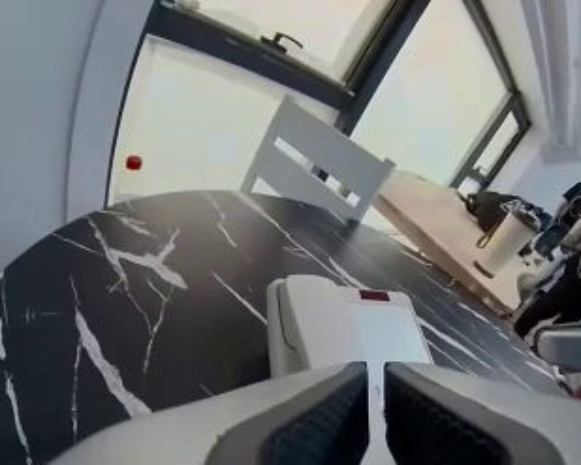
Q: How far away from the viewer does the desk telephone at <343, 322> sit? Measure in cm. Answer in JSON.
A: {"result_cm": 20.6}
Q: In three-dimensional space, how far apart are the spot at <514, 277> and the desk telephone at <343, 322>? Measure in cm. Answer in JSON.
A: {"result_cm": 79.9}
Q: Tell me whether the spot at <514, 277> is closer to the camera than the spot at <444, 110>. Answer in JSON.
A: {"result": true}
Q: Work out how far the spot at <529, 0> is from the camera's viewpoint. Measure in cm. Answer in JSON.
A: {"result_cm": 84.7}
